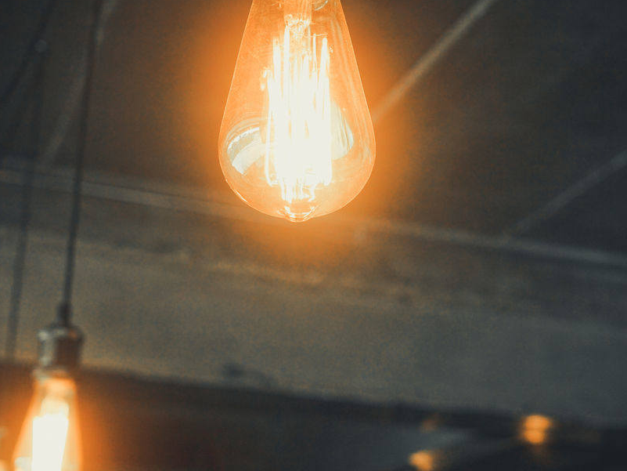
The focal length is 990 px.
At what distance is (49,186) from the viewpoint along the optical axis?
3.57 metres

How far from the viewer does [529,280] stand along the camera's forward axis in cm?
403

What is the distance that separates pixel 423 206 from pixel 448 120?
653mm

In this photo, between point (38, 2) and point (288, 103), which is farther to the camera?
point (38, 2)

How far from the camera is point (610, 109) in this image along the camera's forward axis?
10.1 ft

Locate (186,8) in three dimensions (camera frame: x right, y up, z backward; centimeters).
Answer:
(-34, 60, -268)

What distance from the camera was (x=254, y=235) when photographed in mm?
3724

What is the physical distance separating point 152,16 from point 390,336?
1.61 metres

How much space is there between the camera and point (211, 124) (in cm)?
325

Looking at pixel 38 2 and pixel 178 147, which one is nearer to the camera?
pixel 38 2

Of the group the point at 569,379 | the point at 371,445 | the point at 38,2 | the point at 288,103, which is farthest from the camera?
the point at 371,445

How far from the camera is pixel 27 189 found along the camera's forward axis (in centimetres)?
329

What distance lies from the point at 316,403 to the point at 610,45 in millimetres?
1750

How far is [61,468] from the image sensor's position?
2.45m

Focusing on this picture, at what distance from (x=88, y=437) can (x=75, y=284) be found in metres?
3.17

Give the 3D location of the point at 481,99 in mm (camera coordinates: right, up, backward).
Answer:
(517, 418, -3026)

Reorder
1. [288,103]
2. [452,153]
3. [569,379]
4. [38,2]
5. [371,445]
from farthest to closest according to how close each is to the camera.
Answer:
[371,445], [569,379], [452,153], [38,2], [288,103]

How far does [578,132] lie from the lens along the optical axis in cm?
322

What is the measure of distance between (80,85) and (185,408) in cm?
246

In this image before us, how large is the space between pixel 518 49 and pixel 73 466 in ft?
5.38

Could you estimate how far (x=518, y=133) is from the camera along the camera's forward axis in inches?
127

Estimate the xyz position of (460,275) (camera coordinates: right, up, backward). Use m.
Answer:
(0.59, -0.16, -3.95)

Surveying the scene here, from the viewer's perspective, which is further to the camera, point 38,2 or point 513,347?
point 513,347
